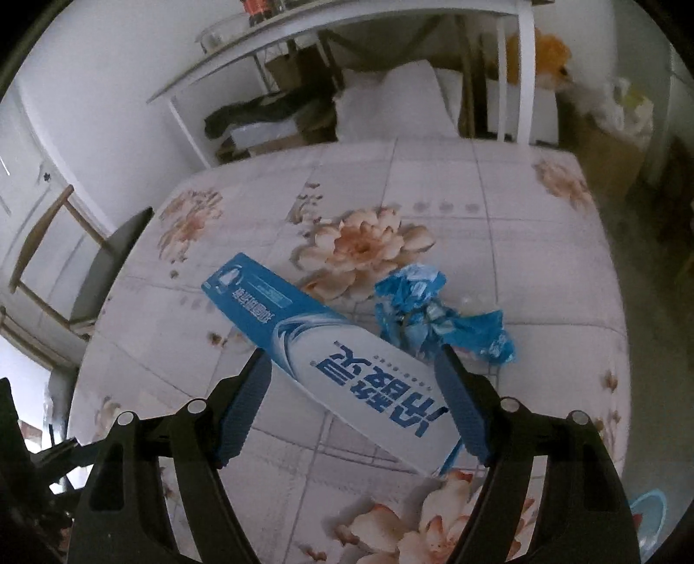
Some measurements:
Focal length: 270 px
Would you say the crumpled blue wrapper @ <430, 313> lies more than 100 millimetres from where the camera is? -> Yes.
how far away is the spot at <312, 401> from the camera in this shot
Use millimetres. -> About 152 millimetres.
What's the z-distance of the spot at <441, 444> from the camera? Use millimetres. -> Maybe 107 millimetres.
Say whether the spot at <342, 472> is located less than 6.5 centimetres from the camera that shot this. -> No.
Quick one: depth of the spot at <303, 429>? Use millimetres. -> Approximately 143 millimetres.
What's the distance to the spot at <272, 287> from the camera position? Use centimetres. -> Looks like 17.1 centimetres.
